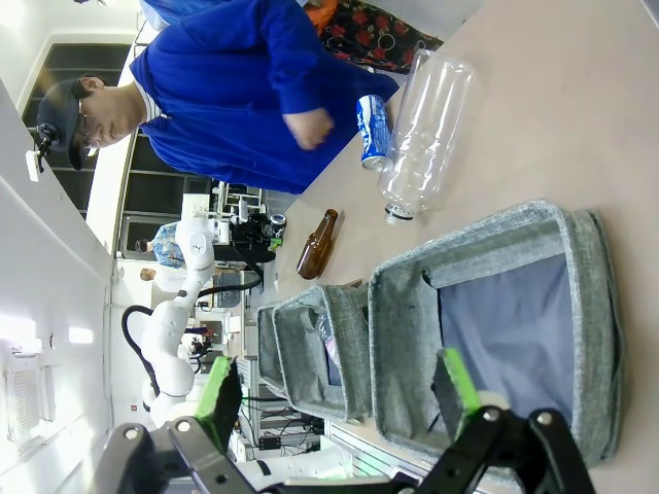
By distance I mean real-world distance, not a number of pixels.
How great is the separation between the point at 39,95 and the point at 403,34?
189.37 inches

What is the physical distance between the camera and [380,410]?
43.4 centimetres

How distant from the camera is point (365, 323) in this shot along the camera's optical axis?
0.559 meters

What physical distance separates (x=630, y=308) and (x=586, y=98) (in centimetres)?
19.4

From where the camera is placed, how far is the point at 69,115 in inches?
23.64

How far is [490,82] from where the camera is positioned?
0.385 meters

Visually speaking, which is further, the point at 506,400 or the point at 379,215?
the point at 379,215

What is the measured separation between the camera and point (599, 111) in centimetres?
25.4

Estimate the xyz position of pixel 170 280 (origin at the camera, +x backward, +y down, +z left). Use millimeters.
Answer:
(-4590, 349, 2105)

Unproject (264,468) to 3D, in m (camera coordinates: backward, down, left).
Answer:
(-0.901, 0.597, 0.182)

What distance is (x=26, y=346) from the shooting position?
2.259m

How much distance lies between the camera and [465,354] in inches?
16.00

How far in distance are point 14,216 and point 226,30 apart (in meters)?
2.690

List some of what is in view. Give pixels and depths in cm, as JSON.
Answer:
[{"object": "Can basket", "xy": [396, 341], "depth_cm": 47.1}]

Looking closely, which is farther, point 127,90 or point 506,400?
point 127,90

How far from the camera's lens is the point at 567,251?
0.213 meters

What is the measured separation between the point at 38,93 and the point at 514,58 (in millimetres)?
5346

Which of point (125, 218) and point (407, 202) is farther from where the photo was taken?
point (125, 218)
